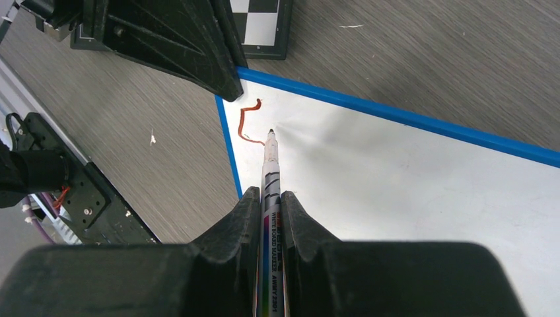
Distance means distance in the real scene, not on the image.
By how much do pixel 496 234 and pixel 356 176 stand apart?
89 millimetres

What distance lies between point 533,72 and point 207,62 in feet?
1.020

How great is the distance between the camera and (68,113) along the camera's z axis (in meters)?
0.438

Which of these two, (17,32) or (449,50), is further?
(17,32)

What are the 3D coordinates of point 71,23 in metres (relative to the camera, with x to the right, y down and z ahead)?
(-0.098, -0.066, 0.135)

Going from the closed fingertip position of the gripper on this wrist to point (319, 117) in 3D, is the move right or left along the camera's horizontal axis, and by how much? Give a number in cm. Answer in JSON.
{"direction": "right", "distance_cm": 2.8}

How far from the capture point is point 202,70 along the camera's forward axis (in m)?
0.168

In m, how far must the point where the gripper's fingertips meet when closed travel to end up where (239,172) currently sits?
0.108

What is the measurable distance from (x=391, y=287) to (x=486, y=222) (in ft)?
0.588

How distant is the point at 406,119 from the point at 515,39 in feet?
0.759

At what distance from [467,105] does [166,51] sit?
28.9 cm

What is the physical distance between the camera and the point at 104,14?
0.440ft

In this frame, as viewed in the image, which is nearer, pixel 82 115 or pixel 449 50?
pixel 449 50

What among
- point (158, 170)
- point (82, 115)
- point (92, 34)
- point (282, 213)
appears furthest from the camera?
point (82, 115)

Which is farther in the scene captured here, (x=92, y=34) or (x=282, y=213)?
(x=92, y=34)

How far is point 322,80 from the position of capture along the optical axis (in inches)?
12.95

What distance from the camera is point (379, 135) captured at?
159 mm

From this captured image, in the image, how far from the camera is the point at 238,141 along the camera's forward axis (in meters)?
0.221

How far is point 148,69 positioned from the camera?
0.392 meters

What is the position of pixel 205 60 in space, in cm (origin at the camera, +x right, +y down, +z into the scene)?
(-4.0, -5.8, 16.2)

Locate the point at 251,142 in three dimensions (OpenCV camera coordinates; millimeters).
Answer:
(-19, -15, 213)

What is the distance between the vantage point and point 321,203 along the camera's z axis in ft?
0.721

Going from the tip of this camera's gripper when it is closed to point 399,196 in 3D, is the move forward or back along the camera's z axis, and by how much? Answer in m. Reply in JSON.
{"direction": "forward", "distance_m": 0.034}

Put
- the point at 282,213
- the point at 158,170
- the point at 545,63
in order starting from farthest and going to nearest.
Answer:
the point at 158,170 → the point at 545,63 → the point at 282,213

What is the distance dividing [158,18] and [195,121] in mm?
236

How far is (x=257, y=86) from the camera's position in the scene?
17.1cm

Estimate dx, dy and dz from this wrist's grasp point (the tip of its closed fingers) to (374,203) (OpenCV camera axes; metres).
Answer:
(0.071, 0.011, 0.048)
